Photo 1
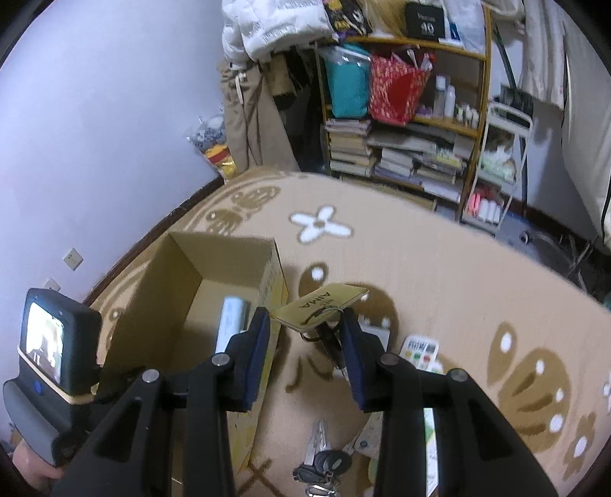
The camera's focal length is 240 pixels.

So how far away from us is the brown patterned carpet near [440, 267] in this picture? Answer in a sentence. It's roughly 31.4 cm from the lens.
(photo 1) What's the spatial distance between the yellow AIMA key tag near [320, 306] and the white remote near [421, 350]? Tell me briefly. About 17.3 cm apart.
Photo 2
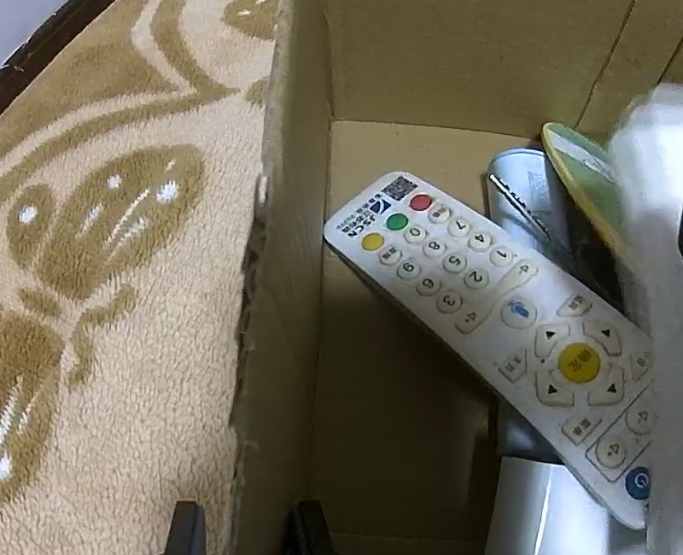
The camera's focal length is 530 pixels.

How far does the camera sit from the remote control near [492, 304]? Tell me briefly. 14.8 cm or so.
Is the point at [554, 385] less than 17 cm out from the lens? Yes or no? yes
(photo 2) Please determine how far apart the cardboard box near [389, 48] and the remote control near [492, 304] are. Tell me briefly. About 10.3 cm.
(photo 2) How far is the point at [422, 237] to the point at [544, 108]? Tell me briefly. ~9.2 cm
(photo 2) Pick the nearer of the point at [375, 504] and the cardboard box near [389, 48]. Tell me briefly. Closer: the point at [375, 504]
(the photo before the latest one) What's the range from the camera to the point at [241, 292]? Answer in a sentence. Its depth is about 32.0 cm.
